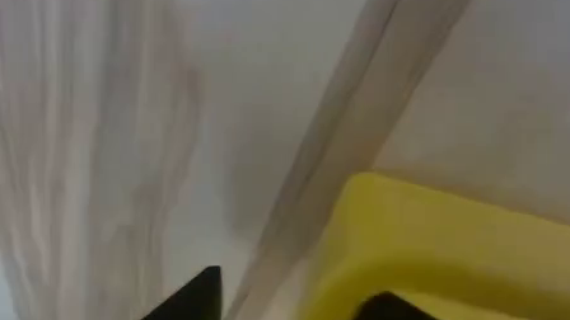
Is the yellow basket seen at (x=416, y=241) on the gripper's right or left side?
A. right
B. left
A
